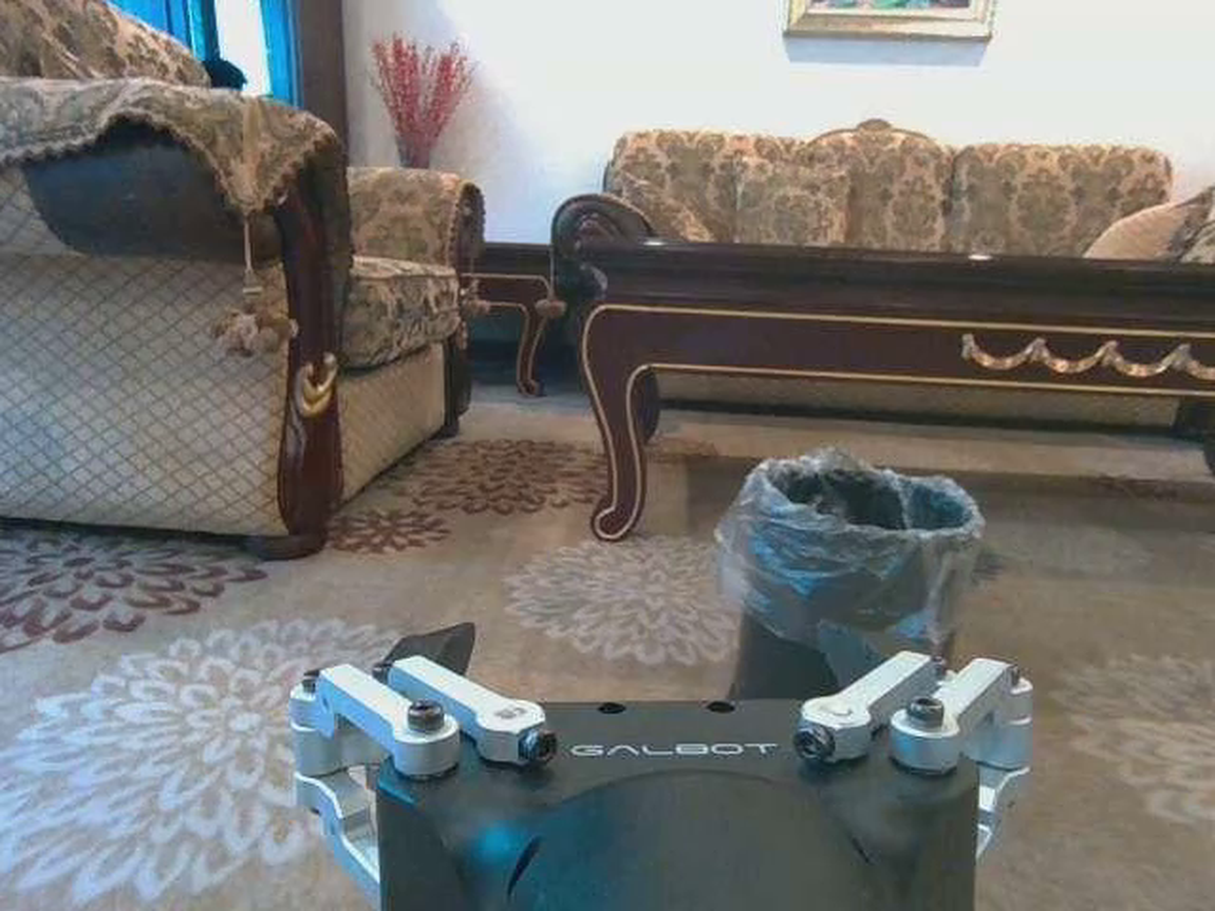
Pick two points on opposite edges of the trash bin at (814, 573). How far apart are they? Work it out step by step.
True size ≈ 24.1 cm
Edge pixels: (720, 583), (977, 557)
Apparent size = √((977 − 720)² + (583 − 557)²) = 258 px
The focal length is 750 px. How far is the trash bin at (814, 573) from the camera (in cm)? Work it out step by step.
Distance from the camera = focal length × true size ÷ apparent size = 750 × 24.1 ÷ 258 = 70.1 cm
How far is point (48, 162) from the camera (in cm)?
88.4
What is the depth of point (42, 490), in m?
1.16
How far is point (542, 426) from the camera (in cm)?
216.8
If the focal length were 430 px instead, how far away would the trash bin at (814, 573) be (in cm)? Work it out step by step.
Distance from the camera = focal length × true size ÷ apparent size = 430 × 24.1 ÷ 258 = 40.2 cm
